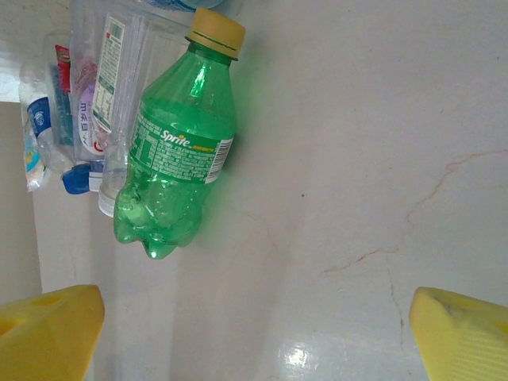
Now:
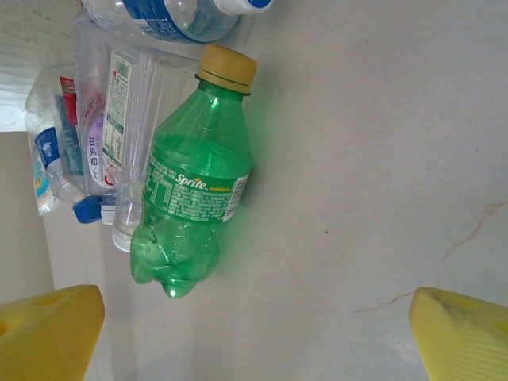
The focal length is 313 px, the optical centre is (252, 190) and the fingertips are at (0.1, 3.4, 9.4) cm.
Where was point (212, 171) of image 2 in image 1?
[197, 130]
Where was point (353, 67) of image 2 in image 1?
[335, 35]
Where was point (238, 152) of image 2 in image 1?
[223, 115]
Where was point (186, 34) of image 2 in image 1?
[182, 1]
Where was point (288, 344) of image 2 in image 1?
[262, 306]
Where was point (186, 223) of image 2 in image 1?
[168, 180]
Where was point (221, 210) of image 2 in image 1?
[203, 171]
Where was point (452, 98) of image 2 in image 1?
[422, 61]
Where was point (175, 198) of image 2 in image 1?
[160, 154]
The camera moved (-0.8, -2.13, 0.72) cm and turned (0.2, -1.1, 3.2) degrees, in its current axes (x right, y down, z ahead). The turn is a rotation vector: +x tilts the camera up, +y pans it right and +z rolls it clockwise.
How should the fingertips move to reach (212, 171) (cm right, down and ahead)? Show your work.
In image 1: (197, 130)
Lens distortion: small
Corrected for the turn = (197, 130) rotated by (-0.2, 1.1, -3.2) degrees = (200, 134)
Shift in y = 134 - 171 = -37 px
Pixels from centre = 134 - 190 = -56 px
Depth = (focal length · move down - pixels from centre · move ahead) / shift = (313 · (-2.13) - (-56) · 0.72) / (-37) = (-666.69 - (-40.32)) / (-37) = -626.37 / (-37) = 16.9 cm
Right of the camera = (x - centre x) · depth / focal length = (212 - 252) · 16.9 / 313 = -2.2 cm
Down from the camera = (y - centre y) · depth / focal length = (171 - 190) · 16.9 / 313 = -1.0 cm
Offset = (right, down, depth) - fingertips = (-2.2, -1.0, 16.9) - (0.1, 3.4, 9.4) = (-2.3, -4.4, 7.5) cm
If I closed now, would that point be between the fingertips? no
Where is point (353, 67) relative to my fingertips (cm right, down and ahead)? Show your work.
In image 1: (335, 35)
Lens distortion: small
Corrected for the turn = (335, 35) rotated by (-0.2, 1.1, -3.2) degrees = (333, 31)
Shift in y = 31 - 67 = -36 px
Pixels from centre = 31 - 190 = -159 px
Depth = (focal length · move down - pixels from centre · move ahead) / shift = (313 · (-2.13) - (-159) · 0.72) / (-36) = (-666.69 - (-114.48)) / (-36) = -552.21 / (-36) = 15.3 cm
Right of the camera = (x - centre x) · depth / focal length = (353 - 252) · 15.3 / 313 = 4.9 cm
Down from the camera = (y - centre y) · depth / focal length = (67 - 190) · 15.3 / 313 = -6.0 cm
Offset = (right, down, depth) - fingertips = (4.9, -6.0, 15.3) - (0.1, 3.4, 9.4) = (4.8, -9.4, 5.9) cm
If I closed now, would that point be between the fingertips? no
